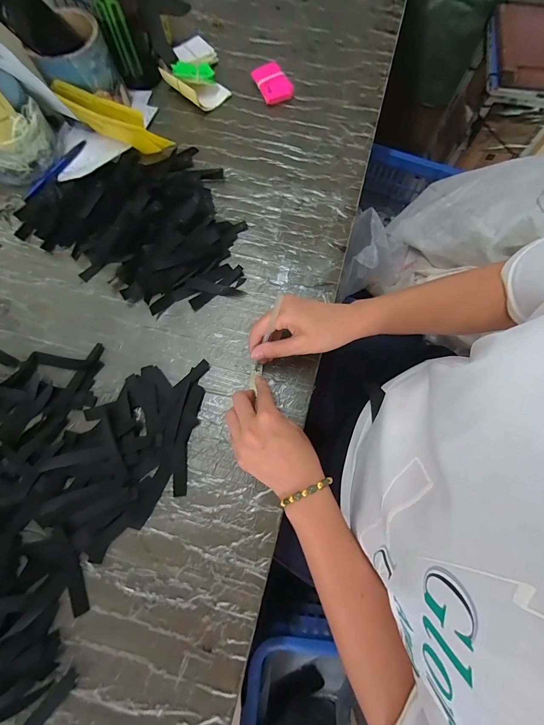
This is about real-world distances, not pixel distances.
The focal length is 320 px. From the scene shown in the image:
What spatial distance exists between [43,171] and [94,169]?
9.3 cm

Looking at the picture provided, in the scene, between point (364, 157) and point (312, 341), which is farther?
point (364, 157)

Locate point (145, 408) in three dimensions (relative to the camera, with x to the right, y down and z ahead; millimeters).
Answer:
(-157, 57, 393)

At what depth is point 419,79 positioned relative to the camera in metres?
1.139

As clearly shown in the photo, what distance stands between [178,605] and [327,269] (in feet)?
1.460

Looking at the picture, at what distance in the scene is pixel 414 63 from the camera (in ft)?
3.607

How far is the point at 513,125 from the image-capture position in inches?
36.82

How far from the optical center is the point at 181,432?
386 millimetres

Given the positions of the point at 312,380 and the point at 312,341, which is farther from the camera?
the point at 312,380

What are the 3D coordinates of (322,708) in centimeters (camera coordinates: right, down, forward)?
(9.1, 61.6, 56.3)

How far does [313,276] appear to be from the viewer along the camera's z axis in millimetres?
446

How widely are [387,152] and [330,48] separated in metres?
0.244

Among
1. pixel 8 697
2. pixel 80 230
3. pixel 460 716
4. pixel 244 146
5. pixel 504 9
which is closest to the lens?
pixel 460 716

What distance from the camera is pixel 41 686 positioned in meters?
0.315

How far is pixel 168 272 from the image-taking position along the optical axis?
42.9cm

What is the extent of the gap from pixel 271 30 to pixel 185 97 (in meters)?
0.216

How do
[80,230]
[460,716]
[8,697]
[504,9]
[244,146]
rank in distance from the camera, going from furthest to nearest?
[504,9] → [244,146] → [80,230] → [8,697] → [460,716]

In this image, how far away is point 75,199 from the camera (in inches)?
18.30

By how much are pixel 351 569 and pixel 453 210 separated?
0.665 meters

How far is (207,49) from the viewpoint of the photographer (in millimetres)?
550

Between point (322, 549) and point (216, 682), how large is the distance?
6.97 inches

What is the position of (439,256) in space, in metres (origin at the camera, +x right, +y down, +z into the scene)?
(0.349, -0.222, 0.659)
